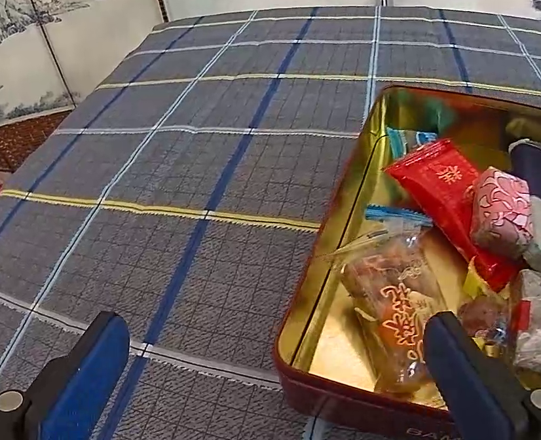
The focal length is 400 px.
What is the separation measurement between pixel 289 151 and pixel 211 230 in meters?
0.100

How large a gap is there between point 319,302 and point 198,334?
0.237 ft

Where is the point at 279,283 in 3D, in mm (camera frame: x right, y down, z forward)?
(5, 38, 243)

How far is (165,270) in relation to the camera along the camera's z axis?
26.2cm

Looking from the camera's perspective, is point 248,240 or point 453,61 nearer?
point 248,240

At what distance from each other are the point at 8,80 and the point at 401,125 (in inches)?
54.81

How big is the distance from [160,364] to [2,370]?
4.79 inches

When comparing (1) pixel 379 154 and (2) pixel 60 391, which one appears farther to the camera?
(1) pixel 379 154

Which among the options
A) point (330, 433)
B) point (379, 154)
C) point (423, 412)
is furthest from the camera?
point (379, 154)

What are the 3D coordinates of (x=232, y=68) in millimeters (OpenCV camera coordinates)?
(-48, -188, 475)

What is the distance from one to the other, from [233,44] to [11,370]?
491mm

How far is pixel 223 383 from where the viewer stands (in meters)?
0.202

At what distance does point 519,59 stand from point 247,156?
0.373 meters

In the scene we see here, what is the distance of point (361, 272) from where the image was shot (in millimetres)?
198

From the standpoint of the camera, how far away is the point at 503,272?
207mm

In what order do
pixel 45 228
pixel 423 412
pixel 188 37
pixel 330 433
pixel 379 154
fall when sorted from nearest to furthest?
1. pixel 423 412
2. pixel 330 433
3. pixel 379 154
4. pixel 45 228
5. pixel 188 37

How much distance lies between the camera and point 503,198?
0.670 feet

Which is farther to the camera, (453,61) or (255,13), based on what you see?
(255,13)

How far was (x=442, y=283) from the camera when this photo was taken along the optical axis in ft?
0.735

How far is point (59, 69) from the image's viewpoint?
1.103 meters

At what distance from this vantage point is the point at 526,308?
0.171 meters

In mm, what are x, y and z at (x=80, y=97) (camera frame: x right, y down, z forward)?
(-617, -393, 1164)

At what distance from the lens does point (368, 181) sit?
0.268 metres
